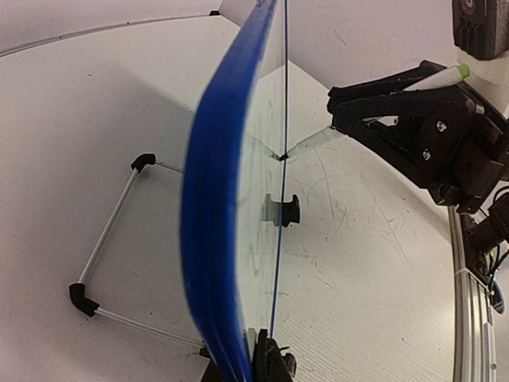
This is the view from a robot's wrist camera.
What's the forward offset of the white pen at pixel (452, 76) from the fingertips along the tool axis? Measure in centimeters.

10.6 cm

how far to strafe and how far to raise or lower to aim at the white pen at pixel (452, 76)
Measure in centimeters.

right 12.2 cm, up 8.4 cm

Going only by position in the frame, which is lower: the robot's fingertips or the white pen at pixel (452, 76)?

the robot's fingertips

